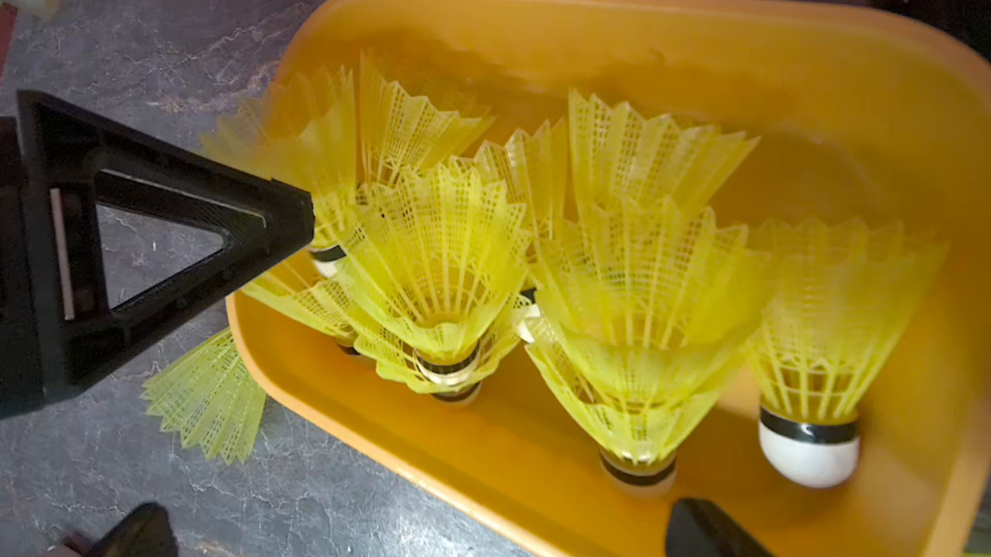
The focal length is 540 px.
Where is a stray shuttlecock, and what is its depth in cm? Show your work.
Location: (205, 397)
Opposite edges: (180, 358), (245, 458)
Apparent span = √((245 - 180)² + (458 - 358)²) = 119 px
True span ≈ 5.8 cm
Distance from the camera = focal length × true span / apparent span = 540 × 5.8 / 119 = 26.3 cm
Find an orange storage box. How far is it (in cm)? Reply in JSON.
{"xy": [892, 125], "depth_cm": 16.0}
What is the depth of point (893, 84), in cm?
14.8
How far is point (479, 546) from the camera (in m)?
0.241
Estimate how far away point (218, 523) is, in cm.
31.2
